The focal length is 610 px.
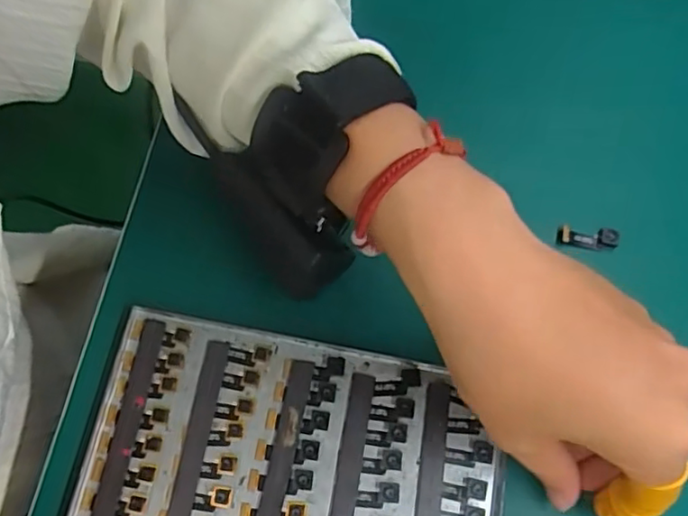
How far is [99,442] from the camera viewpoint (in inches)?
10.47

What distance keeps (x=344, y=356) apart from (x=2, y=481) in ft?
0.590

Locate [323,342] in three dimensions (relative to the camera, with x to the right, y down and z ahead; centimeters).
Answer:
(-1.0, 4.0, 28.4)

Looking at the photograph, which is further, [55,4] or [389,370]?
[389,370]

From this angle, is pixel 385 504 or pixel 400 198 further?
pixel 385 504

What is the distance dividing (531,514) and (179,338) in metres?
0.178

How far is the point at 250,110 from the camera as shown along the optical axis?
238 millimetres

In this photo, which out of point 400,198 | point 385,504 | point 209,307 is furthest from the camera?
point 209,307

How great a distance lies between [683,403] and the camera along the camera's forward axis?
0.199 meters

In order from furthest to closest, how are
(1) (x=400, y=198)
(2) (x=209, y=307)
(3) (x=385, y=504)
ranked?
(2) (x=209, y=307) → (3) (x=385, y=504) → (1) (x=400, y=198)

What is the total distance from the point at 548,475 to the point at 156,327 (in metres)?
0.184

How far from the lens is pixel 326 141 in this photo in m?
0.212

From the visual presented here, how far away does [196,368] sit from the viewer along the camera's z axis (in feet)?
0.920

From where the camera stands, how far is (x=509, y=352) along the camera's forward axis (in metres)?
0.202

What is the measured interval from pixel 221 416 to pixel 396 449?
8.0 centimetres

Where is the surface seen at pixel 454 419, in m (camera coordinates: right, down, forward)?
(0.050, 0.074, 0.279)

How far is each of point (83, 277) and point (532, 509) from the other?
33.4 centimetres

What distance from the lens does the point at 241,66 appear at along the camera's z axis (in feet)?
0.738

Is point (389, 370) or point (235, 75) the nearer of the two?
point (235, 75)

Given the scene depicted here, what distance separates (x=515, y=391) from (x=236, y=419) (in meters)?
0.129

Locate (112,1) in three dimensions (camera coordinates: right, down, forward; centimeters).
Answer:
(-9.1, -10.0, 24.4)

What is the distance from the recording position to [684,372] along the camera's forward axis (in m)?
0.204

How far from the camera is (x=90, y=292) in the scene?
438mm
